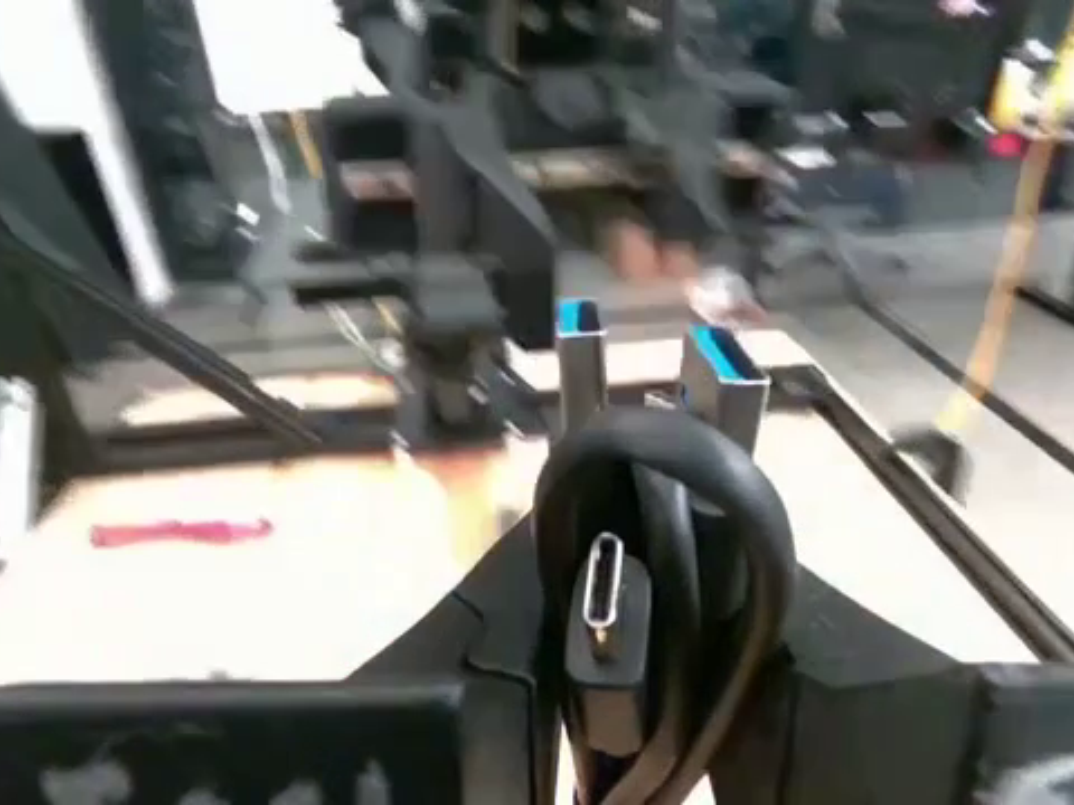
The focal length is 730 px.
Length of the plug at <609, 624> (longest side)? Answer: Approx. 2 centimetres.
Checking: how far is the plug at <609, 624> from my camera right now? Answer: Approx. 7 centimetres.
